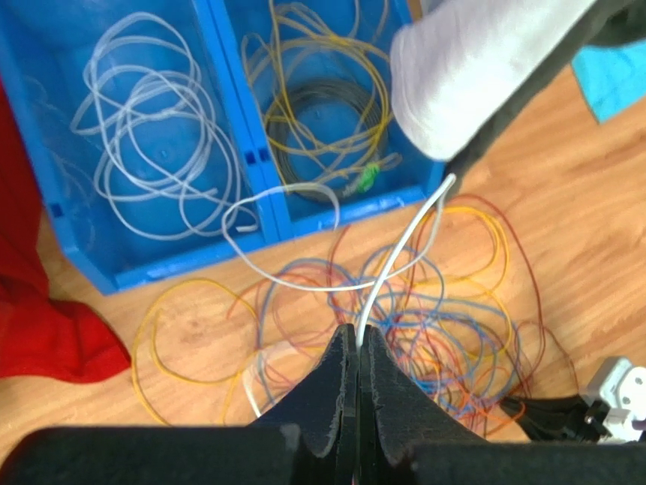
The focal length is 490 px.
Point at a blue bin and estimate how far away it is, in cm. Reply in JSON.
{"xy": [43, 32], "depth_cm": 39.6}
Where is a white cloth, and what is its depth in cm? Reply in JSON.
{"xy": [467, 53], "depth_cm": 24.2}
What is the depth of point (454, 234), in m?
0.52
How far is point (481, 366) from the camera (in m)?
0.53
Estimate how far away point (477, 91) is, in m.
0.27
